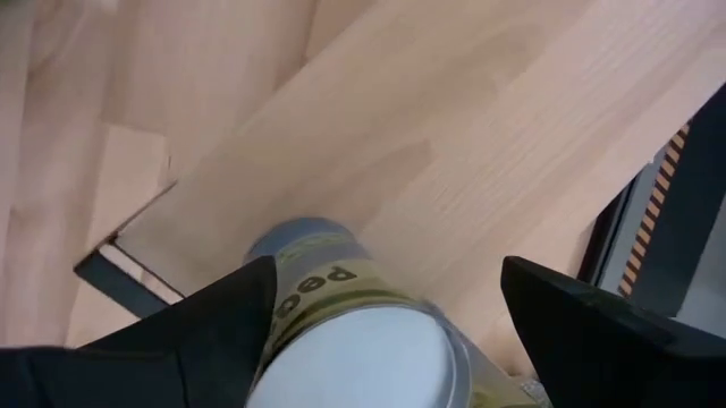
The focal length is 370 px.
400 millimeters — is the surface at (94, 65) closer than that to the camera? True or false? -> true
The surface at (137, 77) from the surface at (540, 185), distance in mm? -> 299 millimeters
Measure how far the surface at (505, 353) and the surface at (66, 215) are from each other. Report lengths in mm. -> 471 millimeters
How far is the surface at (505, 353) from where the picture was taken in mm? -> 451 millimeters
